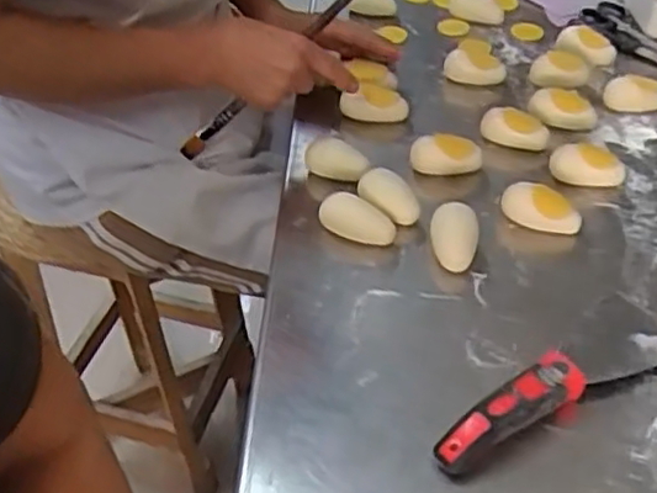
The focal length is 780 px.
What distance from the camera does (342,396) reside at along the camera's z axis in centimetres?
58.0

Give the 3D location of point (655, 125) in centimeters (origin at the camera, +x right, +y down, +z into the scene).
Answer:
(35.6, -13.2, 84.1)

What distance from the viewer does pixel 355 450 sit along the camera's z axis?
1.811 ft

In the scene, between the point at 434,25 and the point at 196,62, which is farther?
the point at 434,25

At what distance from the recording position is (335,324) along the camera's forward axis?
63.6 centimetres

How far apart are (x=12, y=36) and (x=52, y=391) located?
14.54 inches

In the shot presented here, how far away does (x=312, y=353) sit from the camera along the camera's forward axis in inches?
24.15

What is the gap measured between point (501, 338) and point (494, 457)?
108 mm

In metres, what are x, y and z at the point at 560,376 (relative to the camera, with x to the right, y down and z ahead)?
(0.169, 0.095, 0.569)

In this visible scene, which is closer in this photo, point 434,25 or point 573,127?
point 573,127

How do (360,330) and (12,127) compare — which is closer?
(360,330)

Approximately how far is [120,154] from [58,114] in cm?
6.9

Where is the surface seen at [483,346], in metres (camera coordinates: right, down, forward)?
(0.124, 0.080, 0.620)

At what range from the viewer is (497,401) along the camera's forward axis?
544mm

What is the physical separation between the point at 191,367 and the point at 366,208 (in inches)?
28.19

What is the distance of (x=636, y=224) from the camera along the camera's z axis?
72.5cm

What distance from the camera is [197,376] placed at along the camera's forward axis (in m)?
1.31

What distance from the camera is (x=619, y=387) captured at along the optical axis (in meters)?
0.59

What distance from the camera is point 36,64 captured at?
635 millimetres

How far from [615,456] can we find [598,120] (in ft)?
1.41

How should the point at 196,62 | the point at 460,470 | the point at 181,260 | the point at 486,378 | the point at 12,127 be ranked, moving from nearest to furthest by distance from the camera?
the point at 460,470 → the point at 486,378 → the point at 196,62 → the point at 12,127 → the point at 181,260

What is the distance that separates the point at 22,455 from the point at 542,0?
96.4cm

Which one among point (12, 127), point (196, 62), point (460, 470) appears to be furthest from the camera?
point (12, 127)
